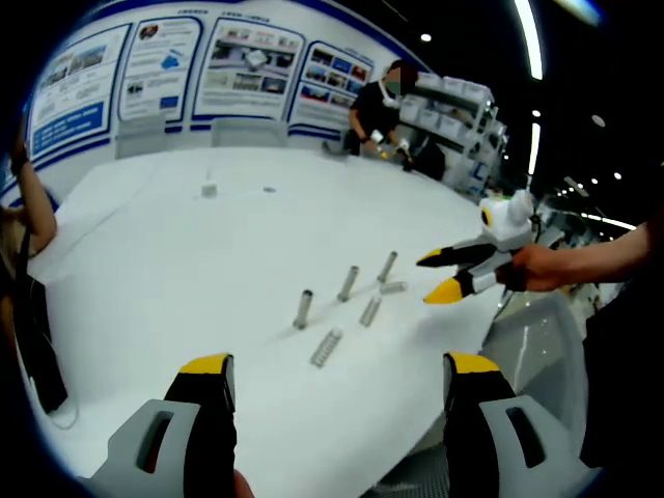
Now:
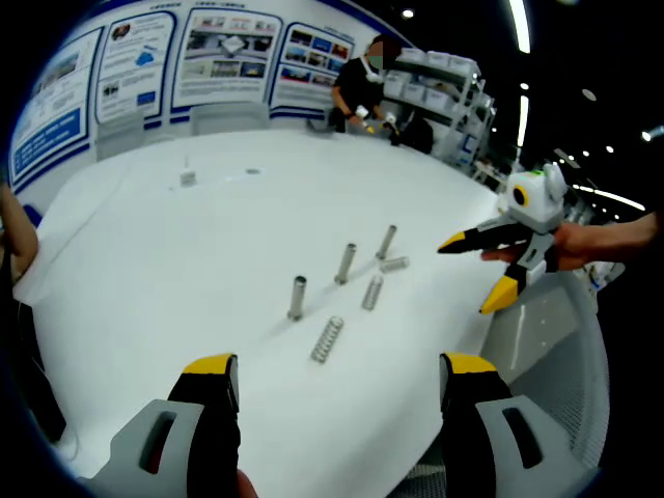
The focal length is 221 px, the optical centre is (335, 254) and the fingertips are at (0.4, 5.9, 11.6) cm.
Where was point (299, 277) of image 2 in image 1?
[306, 291]
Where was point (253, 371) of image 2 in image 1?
[258, 370]
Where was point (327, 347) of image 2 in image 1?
[325, 354]
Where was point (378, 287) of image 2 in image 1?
[376, 307]
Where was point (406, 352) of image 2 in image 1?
[398, 365]
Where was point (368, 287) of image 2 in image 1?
[367, 306]
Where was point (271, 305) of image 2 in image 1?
[277, 314]
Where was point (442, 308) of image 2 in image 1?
[434, 329]
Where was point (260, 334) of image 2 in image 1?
[267, 338]
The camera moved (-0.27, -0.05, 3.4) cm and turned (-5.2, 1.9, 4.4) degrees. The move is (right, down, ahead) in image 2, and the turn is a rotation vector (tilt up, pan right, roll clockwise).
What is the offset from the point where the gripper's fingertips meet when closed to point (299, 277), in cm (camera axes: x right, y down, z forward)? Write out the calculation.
Match in image 1: (306, 291)
Lens distortion: small
With the camera's turn undone = (306, 291) rotated by (5.2, -1.9, -4.4) degrees = (301, 273)
Parallax in y = 273 - 277 = -4 px, too small to triangulate
Estimated depth ≈ 19.8 cm
Right of the camera = (x - centre x) × depth / focal length = (299 - 335) × 19.8 / 221 = -3.2 cm
Down from the camera = (y - centre y) × depth / focal length = (277 - 254) × 19.8 / 221 = 2.1 cm
Offset = (right, down, depth) - fingertips = (-3.2, 2.1, 19.8) - (0.4, 5.9, 11.6) = (-3.6, -3.8, 8.2) cm
Between the fingers? no
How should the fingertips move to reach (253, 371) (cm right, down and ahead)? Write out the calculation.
Match in image 1: (258, 370)
Lens distortion: large, but it mostly cancels out here
With the camera's turn undone = (258, 370) rotated by (5.2, -1.9, -4.4) degrees = (261, 352)
Parallax in y = 352 - 371 = -19 px
Pixels from centre = 352 - 254 = 98 px
Depth = (focal length × move down - pixels from centre × move ahead) / parallax = (221 × (-0.05) - 98 × 3.4) / (-19) = (-11.05 - 333.2) / (-19) = -344.25 / (-19) = 18.1 cm
Right of the camera ≈ -7.9 cm
Down from the camera ≈ 11.4 cm
Offset = (right, down, depth) - fingertips = (-7.9, 11.4, 18.1) - (0.4, 5.9, 11.6) = (-8.3, 5.5, 6.5) cm
Between the fingers? no
